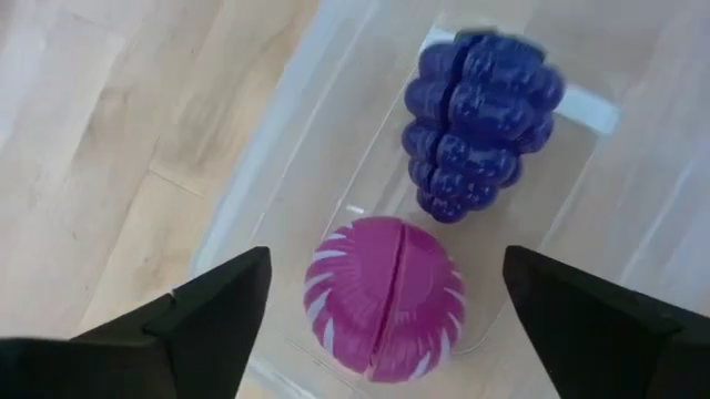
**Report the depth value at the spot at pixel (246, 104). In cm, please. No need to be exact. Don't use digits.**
seventeen centimetres

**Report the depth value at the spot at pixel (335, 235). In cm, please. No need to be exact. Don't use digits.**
twelve centimetres

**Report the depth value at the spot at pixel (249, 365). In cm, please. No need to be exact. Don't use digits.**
sixteen centimetres

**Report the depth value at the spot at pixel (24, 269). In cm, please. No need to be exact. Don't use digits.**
twenty centimetres

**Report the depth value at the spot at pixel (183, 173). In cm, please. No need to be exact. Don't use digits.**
eighteen centimetres

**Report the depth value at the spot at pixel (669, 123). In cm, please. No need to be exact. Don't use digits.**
thirteen centimetres

